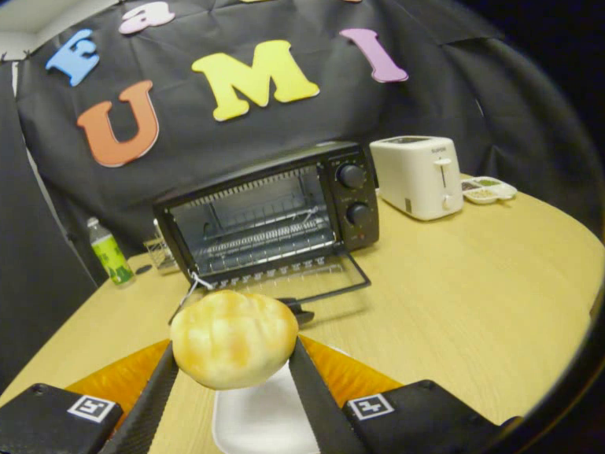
**How much more distant than the bread roll seen at column 234, row 338 is the point seen at column 262, row 426, in cm?**
Approximately 4.4 cm.

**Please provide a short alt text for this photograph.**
A gripper holds a piece of food above a table on which kitchen appliances stand.

**Depth reading at the surface at column 221, row 127, in cm?**
Approximately 69.4 cm.

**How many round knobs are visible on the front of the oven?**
Two knobs.

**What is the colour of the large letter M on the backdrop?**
The letter M is yellow.

**Let me know the depth of the surface at column 263, row 407. (Unit: cm)**
Approximately 17.2 cm.

**How do the surface at column 169, row 74 and the surface at column 203, row 380 compare, which is closer to the camera?**
The surface at column 203, row 380.

